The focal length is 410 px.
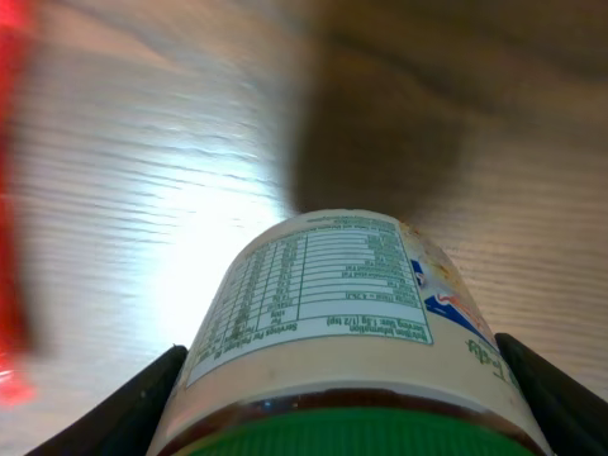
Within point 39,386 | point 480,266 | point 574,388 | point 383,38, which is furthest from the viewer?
point 39,386

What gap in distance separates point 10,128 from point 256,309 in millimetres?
116

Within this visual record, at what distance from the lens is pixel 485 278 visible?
0.151 m

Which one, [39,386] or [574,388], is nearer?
[574,388]

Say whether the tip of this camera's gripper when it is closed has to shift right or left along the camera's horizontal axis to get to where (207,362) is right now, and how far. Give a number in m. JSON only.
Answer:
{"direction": "left", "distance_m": 0.022}

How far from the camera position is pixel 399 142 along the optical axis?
132 millimetres

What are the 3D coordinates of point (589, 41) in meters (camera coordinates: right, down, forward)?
(0.086, -0.056, 0.116)

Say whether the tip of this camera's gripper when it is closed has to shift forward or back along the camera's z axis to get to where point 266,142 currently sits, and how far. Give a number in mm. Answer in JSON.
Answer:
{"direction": "forward", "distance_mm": 39}

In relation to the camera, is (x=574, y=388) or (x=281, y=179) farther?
(x=281, y=179)

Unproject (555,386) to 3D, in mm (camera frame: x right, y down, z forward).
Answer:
(42, 26, 65)

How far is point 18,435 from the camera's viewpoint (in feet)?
0.637

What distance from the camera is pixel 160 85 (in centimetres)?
12.8

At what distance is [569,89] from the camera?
0.399 ft

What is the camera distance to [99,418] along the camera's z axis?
6.5 cm

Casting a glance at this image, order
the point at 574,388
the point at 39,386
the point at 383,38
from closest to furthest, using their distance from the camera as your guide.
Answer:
the point at 574,388 → the point at 383,38 → the point at 39,386

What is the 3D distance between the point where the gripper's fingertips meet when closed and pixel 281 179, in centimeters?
6.9

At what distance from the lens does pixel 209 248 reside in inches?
5.93

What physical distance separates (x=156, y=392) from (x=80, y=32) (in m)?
0.106

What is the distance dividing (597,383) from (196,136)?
19.2cm

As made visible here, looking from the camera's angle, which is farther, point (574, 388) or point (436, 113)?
point (436, 113)

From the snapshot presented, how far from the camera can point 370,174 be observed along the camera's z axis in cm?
13.6

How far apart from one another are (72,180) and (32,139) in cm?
1.7

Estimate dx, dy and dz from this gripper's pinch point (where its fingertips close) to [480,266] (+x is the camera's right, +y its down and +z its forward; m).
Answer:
(0.059, -0.020, 0.054)

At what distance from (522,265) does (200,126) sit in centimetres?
12.4

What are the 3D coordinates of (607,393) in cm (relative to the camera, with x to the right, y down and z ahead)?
(13.5, 7.3, 17.1)

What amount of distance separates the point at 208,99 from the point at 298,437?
0.351 feet

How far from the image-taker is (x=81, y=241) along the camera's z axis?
0.498 feet
